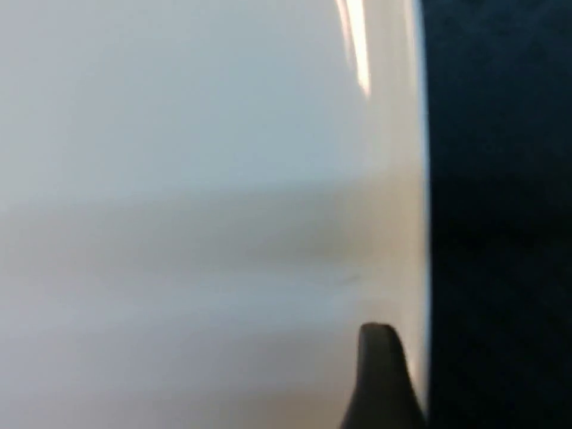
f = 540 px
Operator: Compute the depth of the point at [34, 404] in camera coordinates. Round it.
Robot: Around 18 centimetres.
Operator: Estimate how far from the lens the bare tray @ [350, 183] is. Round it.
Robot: It's about 15 centimetres away.
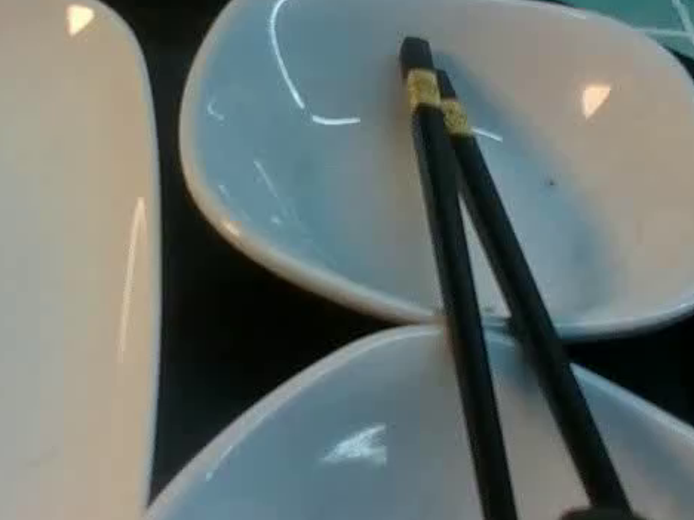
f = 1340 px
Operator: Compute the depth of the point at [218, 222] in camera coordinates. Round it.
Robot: Around 27 centimetres.
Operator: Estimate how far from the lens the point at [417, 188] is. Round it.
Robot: It's about 34 centimetres away.
